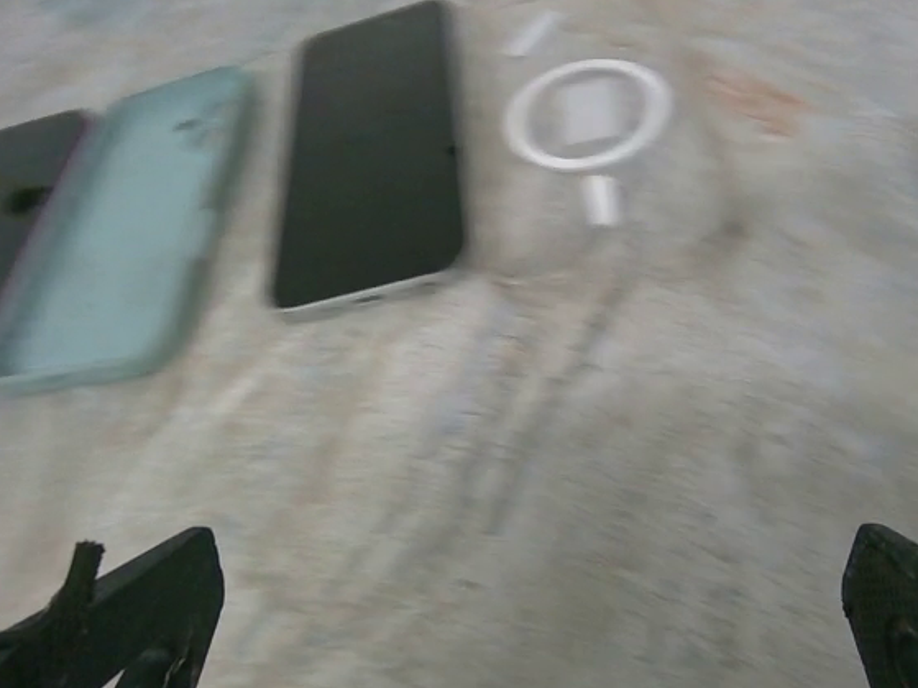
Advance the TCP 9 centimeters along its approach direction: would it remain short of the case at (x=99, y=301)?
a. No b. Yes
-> b.
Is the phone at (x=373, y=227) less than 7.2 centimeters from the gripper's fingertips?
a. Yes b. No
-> b.
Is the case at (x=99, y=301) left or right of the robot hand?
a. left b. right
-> a.
